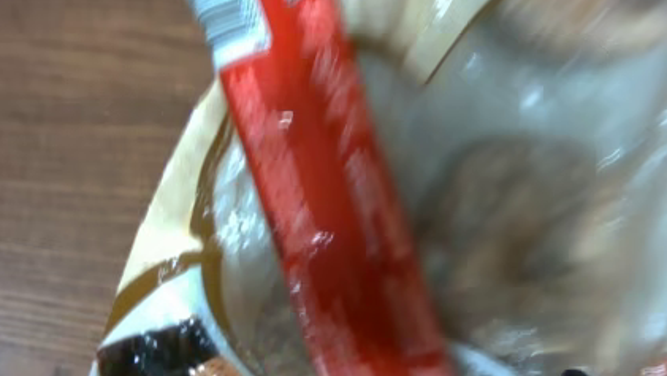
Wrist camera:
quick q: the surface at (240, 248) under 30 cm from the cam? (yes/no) Yes
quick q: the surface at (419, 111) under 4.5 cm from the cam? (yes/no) No
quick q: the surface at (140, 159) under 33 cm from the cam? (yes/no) Yes
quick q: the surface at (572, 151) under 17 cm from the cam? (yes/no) Yes
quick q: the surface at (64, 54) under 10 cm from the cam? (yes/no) No
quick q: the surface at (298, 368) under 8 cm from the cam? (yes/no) No
